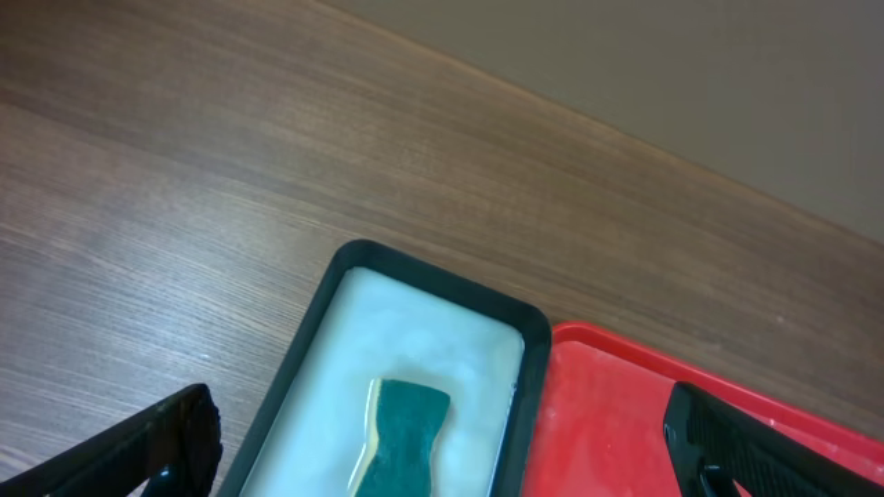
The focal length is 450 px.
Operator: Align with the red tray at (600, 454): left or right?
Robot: Right.
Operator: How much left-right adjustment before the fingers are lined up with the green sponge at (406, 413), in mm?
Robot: It's 26 millimetres to the left.
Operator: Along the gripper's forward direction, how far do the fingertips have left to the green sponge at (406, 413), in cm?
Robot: Looks like 16.7 centimetres.
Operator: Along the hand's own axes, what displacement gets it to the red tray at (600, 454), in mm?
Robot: Go 130 millimetres to the right, 243 millimetres down and 186 millimetres forward.
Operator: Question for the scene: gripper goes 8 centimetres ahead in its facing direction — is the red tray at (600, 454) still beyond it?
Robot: yes
